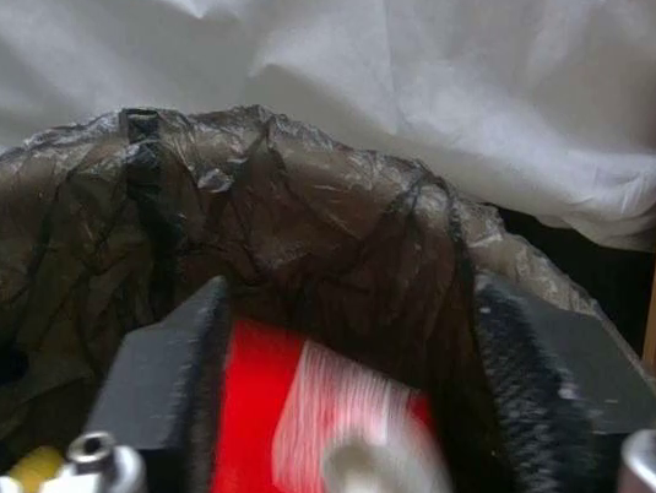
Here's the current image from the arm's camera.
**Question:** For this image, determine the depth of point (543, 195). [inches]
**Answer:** ~23.5in

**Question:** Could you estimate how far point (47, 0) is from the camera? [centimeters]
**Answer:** ~39.7cm

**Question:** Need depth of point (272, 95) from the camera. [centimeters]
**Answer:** ~47.6cm

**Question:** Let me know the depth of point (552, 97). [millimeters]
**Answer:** ~613mm

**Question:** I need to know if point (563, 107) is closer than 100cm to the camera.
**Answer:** yes

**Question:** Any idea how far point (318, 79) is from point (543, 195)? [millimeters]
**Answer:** ~251mm

